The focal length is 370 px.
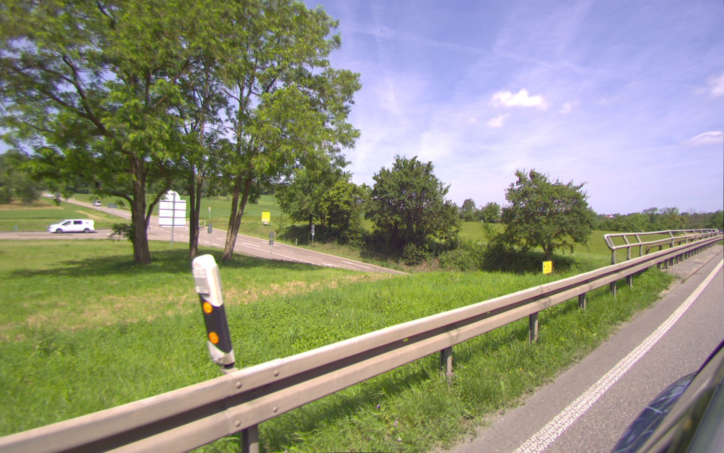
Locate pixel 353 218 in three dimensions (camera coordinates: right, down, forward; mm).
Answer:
(-464, -449, 50282)

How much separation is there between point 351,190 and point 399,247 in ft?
32.0

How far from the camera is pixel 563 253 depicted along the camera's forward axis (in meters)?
37.2

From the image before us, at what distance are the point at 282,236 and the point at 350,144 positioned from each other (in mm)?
44912

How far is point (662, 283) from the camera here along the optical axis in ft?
28.9

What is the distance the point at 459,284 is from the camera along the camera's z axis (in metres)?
8.69

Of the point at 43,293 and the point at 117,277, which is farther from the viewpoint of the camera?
the point at 117,277

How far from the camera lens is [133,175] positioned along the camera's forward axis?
55.5 feet

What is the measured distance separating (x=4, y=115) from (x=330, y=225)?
44320mm

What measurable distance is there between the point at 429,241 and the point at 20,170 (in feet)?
121

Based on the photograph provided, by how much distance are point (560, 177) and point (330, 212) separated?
103 ft

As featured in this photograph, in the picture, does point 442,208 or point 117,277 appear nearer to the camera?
point 117,277

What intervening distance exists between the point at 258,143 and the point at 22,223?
198ft

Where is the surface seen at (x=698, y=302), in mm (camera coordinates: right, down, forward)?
(6647, 1513, 7300)

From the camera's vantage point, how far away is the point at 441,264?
4018cm

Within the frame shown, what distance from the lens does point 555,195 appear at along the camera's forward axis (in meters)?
30.2

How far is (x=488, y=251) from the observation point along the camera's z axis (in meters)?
37.8

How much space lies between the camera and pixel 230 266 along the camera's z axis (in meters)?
19.0

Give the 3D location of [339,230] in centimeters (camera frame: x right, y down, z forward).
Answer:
(-248, 111, 5297)

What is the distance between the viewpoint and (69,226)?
53.5 m

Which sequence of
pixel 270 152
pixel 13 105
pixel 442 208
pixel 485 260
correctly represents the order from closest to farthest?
pixel 13 105
pixel 270 152
pixel 485 260
pixel 442 208

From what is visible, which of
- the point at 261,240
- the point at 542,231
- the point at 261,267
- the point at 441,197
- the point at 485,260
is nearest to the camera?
the point at 261,267
